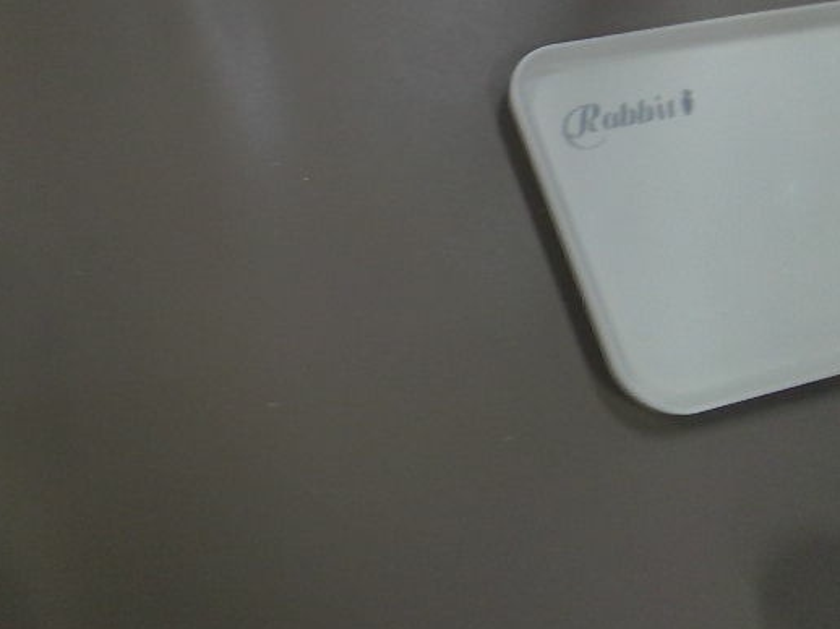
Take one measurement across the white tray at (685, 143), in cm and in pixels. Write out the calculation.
Real size ≈ 22.4 cm
Edge pixels: (673, 26), (733, 400)
Size in pixels = sqrt((733 - 673)^2 + (400 - 26)^2) = 379 px
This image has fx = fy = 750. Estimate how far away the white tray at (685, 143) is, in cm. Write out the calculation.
Distance = focal length * real size / size in pixels = 750 * 22.4 / 379 = 44.3 cm
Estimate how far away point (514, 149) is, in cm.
42.6
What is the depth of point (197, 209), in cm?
40.6
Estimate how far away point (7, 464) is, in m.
0.368
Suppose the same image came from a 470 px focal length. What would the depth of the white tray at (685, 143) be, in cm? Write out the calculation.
Distance = focal length * real size / size in pixels = 470 * 22.4 / 379 = 27.8 cm
